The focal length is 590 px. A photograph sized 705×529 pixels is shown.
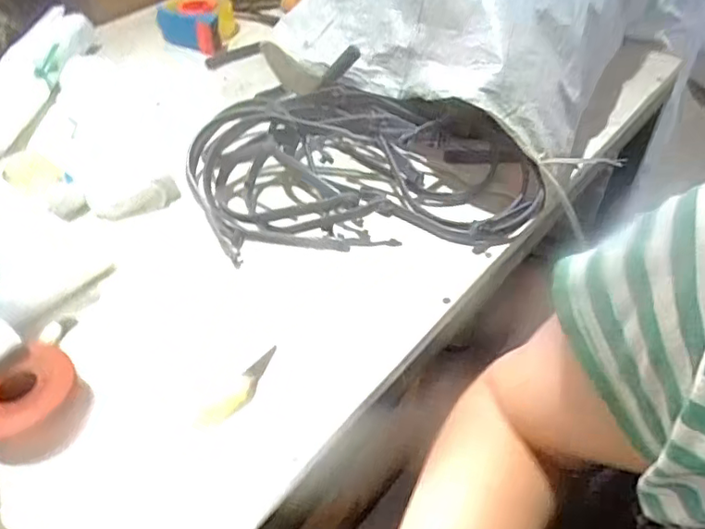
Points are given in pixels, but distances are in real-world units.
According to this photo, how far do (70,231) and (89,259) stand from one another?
49 millimetres

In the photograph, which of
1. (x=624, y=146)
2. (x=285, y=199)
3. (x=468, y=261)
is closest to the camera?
(x=468, y=261)

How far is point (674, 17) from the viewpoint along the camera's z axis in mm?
1145

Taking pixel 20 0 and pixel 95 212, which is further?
pixel 20 0

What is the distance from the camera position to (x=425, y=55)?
0.789 meters

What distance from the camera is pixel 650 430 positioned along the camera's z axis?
0.258 meters

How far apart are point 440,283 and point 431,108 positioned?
0.227 m

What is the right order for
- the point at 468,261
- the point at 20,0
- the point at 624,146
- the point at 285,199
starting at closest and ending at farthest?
1. the point at 468,261
2. the point at 285,199
3. the point at 624,146
4. the point at 20,0

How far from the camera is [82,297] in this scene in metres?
0.677

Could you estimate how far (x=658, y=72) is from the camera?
102.5 centimetres

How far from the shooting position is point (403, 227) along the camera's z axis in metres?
0.735

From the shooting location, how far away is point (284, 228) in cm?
73.4

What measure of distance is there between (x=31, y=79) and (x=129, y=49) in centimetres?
26.3

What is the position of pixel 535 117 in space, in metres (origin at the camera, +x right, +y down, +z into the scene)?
(0.219, -0.176, 0.707)

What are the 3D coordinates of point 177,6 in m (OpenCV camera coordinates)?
(-0.335, -0.492, 1.127)

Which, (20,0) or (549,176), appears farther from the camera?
(20,0)

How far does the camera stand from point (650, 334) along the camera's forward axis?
23.2 cm

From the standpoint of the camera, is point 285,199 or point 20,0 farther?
point 20,0

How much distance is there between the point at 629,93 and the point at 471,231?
433 millimetres

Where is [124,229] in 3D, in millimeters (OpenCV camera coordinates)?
(-293, -45, 757)

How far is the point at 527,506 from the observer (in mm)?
356

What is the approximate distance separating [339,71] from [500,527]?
65.7 cm

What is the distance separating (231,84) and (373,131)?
1.246 ft
